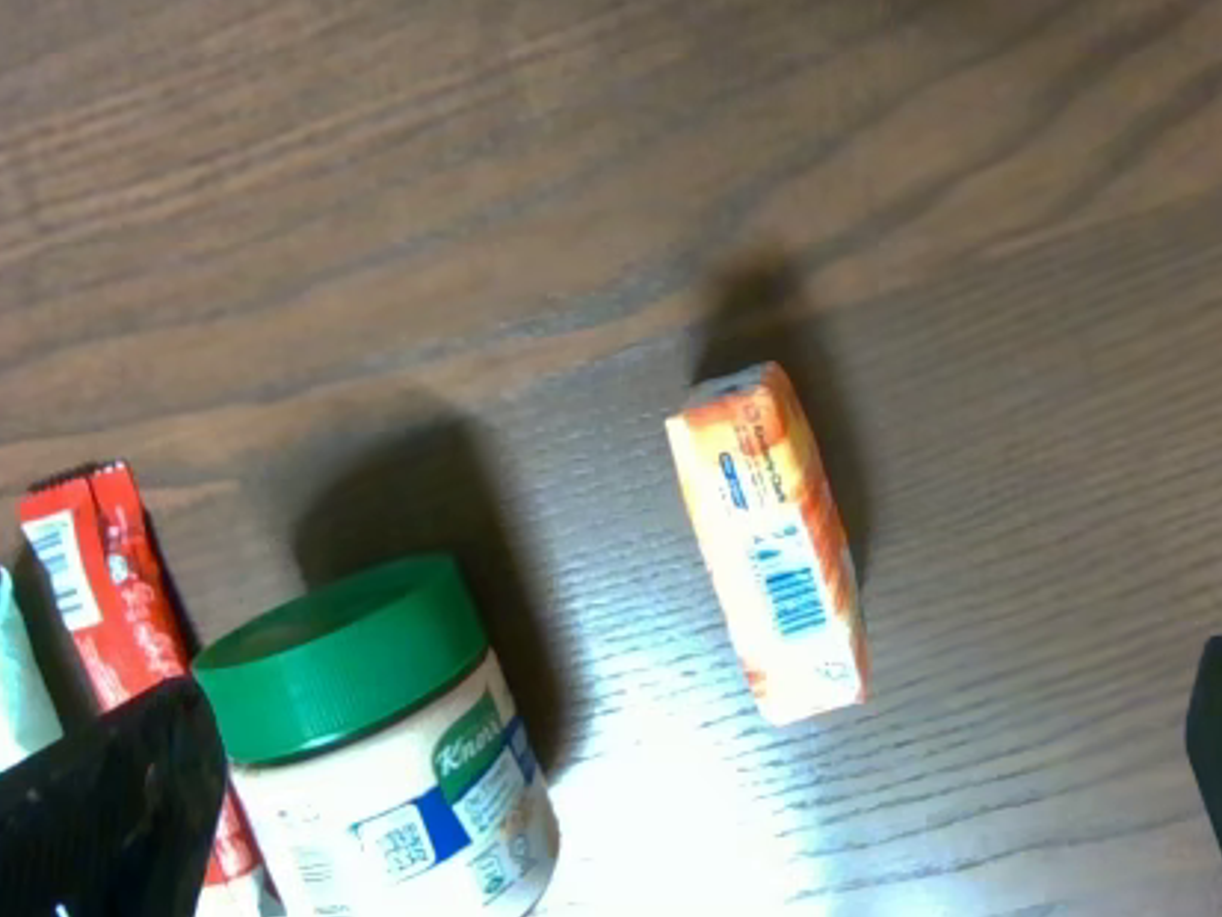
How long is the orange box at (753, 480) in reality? Around 7.7 cm
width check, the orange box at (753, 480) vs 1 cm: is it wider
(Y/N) Y
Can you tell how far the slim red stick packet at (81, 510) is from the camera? Around 26.9 cm
